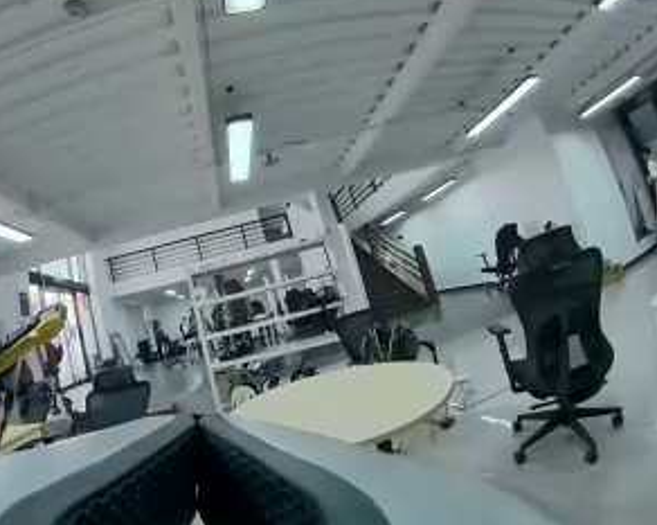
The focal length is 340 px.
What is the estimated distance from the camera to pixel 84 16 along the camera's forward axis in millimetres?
1183

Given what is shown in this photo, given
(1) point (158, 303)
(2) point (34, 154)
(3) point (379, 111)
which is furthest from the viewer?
(1) point (158, 303)

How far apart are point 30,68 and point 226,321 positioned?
347.1cm

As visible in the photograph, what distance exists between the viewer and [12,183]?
82.94 inches

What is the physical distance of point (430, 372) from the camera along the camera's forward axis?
1.531 metres

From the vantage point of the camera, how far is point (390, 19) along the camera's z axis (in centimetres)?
230.4

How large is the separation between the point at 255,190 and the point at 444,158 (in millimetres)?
3139

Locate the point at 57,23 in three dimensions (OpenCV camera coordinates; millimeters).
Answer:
(-1278, -1275, 1124)

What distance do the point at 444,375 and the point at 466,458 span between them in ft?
3.288

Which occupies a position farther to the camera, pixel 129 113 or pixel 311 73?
pixel 311 73

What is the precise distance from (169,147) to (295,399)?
2536 mm

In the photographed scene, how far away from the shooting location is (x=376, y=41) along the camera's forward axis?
2526 millimetres

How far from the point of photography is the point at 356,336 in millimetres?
2663

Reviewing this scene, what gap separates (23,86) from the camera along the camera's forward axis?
4.399 feet

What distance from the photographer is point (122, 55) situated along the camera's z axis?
1575 millimetres

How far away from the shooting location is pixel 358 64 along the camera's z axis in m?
2.756

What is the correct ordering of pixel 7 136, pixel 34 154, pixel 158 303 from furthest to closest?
pixel 158 303 > pixel 34 154 > pixel 7 136

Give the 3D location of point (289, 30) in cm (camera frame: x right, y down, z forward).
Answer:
(-16.5, -155.3, 204.3)

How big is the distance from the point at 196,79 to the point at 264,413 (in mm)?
1952

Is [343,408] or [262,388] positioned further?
[262,388]

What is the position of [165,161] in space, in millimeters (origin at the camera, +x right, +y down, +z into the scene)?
(-1590, -1046, 3054)

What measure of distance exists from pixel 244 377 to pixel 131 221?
263.5cm

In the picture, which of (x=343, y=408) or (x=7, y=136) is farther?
(x=7, y=136)
